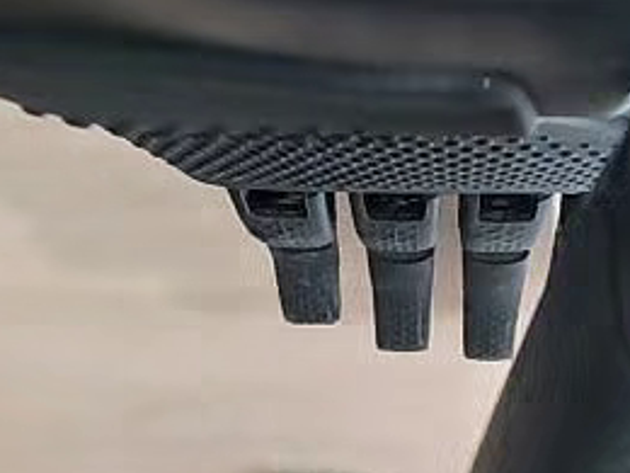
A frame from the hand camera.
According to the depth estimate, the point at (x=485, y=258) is 15.1 centimetres from the camera.
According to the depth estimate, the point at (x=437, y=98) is 6.2 centimetres from the camera.
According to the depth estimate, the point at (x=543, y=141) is 8.4 centimetres from the camera.
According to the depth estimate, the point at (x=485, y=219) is 13.8 centimetres from the camera.
